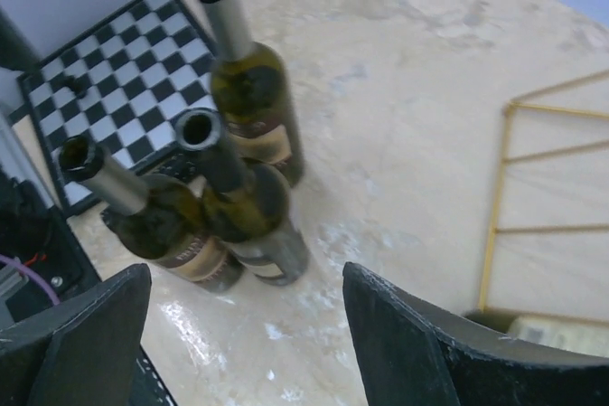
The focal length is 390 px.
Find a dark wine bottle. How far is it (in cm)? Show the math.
Pixel: (249, 79)
Endpoints: (214, 100), (288, 84)
Size in the image = sqrt((288 - 214)**2 + (100 - 84)**2) = 76 px
Physical size ~ 6.8 cm
Distance = focal length * physical size / size in the image = 390 * 6.8 / 76 = 34.9 cm
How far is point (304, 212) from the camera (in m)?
0.496
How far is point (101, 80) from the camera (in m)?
0.624
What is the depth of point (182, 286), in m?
0.500
